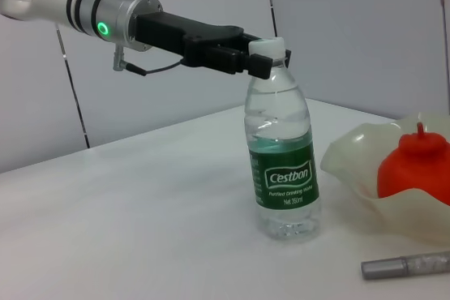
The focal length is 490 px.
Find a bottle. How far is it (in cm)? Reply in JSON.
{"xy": [278, 126], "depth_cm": 42.5}
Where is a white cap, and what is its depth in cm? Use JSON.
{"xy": [272, 48], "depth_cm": 41.4}
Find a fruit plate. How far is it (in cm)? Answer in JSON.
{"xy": [411, 212], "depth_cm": 39.5}
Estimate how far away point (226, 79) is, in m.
0.967
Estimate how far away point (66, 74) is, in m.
0.851
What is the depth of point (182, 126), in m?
0.916
